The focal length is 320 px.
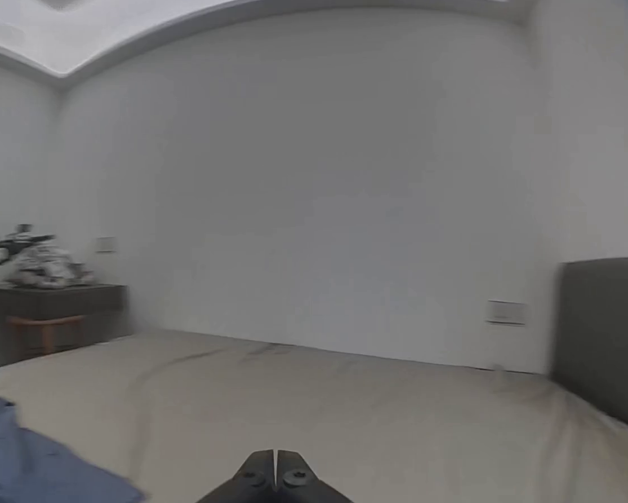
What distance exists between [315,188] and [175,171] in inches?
30.89

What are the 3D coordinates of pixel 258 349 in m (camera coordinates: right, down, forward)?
(-0.235, 0.418, 1.307)

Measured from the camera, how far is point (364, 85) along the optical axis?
4.759 ft

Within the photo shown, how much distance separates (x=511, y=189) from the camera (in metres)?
1.283

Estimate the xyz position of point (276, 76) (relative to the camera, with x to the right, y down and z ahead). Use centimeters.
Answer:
(-17.0, -92.8, 154.3)

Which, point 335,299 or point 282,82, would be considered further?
point 282,82

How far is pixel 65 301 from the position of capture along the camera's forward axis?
1229 millimetres

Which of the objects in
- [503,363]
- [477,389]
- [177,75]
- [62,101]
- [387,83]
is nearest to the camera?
[477,389]

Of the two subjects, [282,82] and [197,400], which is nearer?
[197,400]

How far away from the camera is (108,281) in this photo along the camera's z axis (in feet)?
5.531

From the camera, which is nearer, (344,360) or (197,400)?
(197,400)

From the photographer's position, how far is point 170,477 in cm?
40.1

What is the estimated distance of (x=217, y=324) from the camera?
1512mm

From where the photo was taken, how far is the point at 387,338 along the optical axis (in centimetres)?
134.3

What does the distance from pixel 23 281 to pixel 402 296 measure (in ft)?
6.443

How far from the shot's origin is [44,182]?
188.1 centimetres

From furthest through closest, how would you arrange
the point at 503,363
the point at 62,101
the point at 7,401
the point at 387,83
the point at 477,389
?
the point at 62,101, the point at 387,83, the point at 503,363, the point at 477,389, the point at 7,401

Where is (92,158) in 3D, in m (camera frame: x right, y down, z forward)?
(-1.458, -0.707, 1.785)

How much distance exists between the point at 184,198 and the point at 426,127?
48.87 inches

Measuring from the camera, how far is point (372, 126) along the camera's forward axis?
56.25 inches

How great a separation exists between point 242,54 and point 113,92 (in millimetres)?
980

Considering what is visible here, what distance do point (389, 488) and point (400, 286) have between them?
3.219 ft

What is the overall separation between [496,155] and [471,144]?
128 mm
